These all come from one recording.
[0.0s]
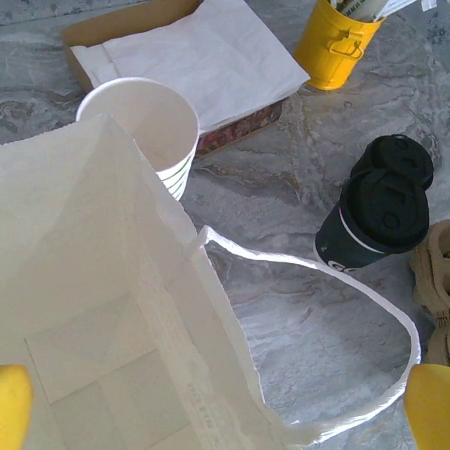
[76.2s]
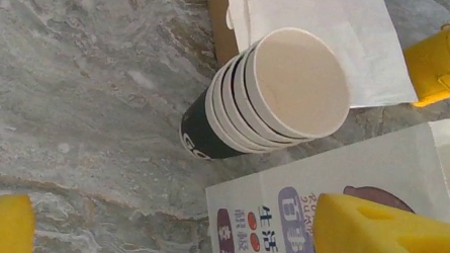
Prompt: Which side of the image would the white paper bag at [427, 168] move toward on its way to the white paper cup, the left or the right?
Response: Left.

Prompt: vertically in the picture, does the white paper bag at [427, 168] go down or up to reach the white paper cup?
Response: Up.

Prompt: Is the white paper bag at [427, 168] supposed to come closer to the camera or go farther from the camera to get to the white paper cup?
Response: Farther.

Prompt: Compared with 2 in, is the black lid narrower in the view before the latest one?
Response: No.

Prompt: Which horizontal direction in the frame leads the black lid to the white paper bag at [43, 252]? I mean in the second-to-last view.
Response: Left.

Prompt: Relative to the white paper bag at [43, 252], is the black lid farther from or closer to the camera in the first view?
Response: Farther.

